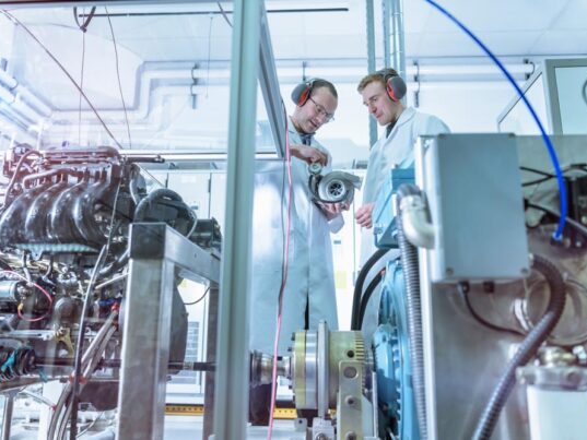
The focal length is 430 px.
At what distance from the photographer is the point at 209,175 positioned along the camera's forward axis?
1890 mm

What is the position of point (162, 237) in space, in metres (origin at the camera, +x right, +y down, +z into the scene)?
(-0.20, 0.03, 0.64)

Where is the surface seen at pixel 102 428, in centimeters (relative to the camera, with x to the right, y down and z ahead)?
(-79, 86, 175)

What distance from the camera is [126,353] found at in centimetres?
62

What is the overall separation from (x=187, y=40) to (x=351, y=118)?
4.09 feet

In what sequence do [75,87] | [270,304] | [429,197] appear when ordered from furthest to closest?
[75,87] > [270,304] > [429,197]

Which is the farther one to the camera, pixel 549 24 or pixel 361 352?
pixel 549 24

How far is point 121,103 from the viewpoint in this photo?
288cm

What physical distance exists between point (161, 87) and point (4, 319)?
214 centimetres

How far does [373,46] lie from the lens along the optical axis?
2.30 metres

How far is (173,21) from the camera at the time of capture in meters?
2.49

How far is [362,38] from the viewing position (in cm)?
290

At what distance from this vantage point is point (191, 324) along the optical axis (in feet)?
3.56

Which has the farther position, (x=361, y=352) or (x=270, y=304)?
(x=270, y=304)

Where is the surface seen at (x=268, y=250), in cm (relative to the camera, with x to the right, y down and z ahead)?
(-10, 13, 175)

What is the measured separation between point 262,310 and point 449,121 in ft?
6.99

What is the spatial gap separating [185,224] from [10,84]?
2160mm

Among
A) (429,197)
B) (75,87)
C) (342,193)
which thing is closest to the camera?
(429,197)

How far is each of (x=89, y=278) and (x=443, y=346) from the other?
1.06 meters

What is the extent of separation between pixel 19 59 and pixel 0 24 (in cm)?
68

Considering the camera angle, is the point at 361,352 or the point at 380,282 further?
the point at 380,282

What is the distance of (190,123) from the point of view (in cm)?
276

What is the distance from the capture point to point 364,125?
309 centimetres
